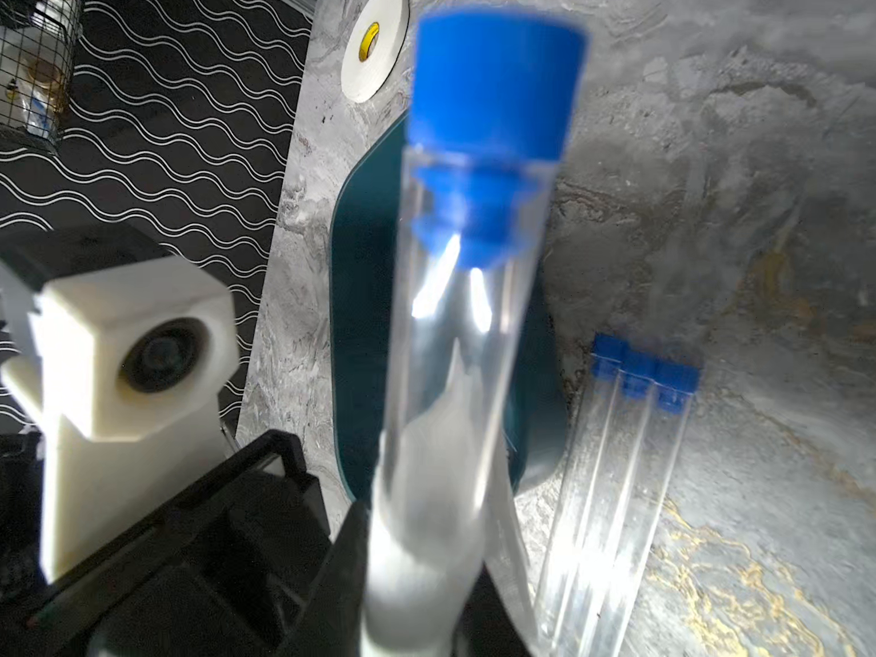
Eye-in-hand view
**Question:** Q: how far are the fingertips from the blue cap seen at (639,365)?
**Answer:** The fingertips are 140 mm from the blue cap seen at (639,365).

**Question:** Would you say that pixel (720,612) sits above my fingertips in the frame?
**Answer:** No.

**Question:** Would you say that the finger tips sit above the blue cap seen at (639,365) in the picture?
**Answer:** No.

